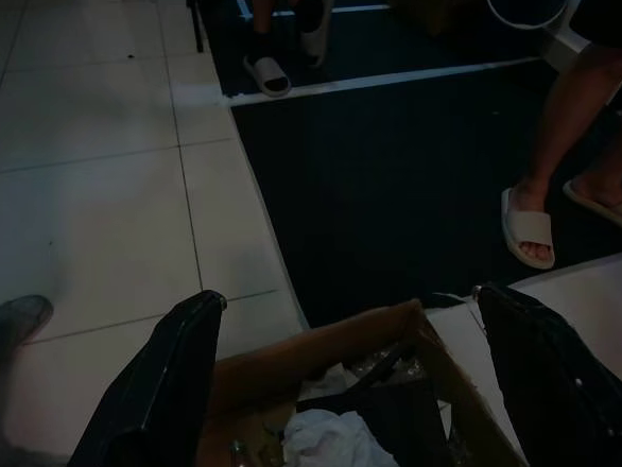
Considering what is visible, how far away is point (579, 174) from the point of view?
1243mm

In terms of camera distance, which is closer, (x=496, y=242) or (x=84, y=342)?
(x=84, y=342)

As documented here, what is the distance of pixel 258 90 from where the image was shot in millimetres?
1430

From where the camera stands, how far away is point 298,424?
0.653 metres

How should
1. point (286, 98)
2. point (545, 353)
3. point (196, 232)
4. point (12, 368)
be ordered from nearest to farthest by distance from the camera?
point (545, 353) → point (12, 368) → point (196, 232) → point (286, 98)

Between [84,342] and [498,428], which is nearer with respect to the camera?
[498,428]

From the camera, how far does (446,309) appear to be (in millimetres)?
939

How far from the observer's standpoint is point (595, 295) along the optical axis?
98.1 centimetres

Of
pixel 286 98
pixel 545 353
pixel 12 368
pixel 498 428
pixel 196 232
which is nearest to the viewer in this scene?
pixel 545 353

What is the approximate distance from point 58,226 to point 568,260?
4.058 ft

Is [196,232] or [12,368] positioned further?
[196,232]

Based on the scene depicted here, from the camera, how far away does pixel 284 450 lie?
25.80 inches

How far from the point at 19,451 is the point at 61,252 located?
0.424 metres

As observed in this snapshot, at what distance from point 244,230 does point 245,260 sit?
89 millimetres

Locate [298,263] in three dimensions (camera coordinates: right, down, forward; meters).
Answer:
(-0.027, 0.072, 0.997)

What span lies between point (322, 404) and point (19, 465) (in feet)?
1.610

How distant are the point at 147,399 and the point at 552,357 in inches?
2.75

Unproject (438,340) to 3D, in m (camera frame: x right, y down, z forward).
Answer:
(0.209, 0.175, 0.701)

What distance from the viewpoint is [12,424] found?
75.9cm

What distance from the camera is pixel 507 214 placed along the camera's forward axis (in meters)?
1.072

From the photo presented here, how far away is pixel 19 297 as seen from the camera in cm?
89.5

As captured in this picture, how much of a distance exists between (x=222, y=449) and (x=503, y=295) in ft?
2.468

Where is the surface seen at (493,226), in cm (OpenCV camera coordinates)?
(46.4, -1.6, 109.8)
